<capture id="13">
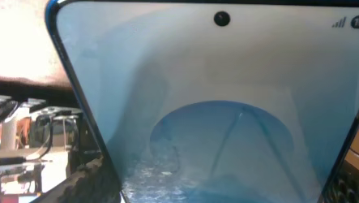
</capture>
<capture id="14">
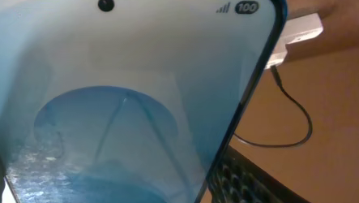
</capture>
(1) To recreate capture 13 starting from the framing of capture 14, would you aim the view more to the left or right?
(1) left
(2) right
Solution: 1
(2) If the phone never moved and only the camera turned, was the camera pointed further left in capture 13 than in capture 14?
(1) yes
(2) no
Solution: 1
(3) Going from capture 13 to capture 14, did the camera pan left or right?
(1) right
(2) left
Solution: 1
